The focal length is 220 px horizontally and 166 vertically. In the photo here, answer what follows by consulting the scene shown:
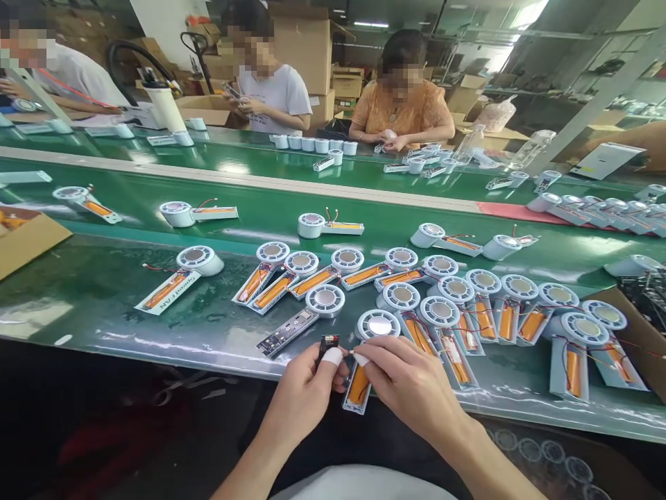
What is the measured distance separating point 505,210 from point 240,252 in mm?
785

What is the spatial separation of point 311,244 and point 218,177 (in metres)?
0.490

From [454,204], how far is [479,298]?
1.483 feet

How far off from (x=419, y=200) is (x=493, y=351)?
54.4cm

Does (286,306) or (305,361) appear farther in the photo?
(286,306)

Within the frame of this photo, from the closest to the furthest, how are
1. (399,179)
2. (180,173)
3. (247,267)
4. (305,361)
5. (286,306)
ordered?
1. (305,361)
2. (286,306)
3. (247,267)
4. (180,173)
5. (399,179)

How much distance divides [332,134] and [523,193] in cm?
123.9

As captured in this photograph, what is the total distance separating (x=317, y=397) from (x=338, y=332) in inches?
6.86

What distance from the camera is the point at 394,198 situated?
2.323 ft

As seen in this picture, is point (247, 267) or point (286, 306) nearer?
point (286, 306)

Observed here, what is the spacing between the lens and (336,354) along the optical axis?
269mm

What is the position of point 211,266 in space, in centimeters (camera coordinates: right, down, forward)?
(-21.8, 3.8, 39.7)

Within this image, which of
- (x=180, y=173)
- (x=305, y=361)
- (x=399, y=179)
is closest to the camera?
(x=305, y=361)

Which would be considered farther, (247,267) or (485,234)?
(485,234)

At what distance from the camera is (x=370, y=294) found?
42.1cm

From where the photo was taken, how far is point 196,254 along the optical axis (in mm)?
383

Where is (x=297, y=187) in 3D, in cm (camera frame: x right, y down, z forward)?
(-11.5, -27.0, 72.2)

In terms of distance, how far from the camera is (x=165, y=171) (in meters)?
0.752

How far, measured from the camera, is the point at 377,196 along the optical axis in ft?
2.376

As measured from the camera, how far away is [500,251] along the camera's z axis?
47.7 centimetres

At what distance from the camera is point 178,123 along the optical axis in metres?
1.011

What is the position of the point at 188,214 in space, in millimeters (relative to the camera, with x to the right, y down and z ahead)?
(-334, -108, 514)

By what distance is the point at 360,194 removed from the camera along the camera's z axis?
0.742 metres
